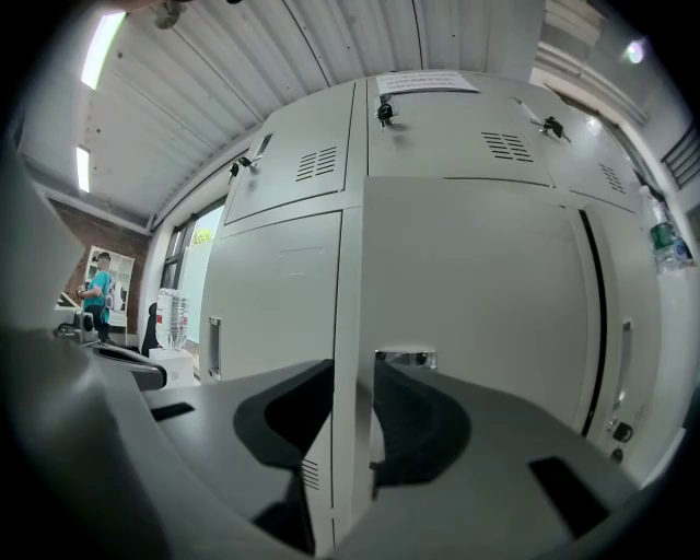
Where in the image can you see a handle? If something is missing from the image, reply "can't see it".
column 405, row 358
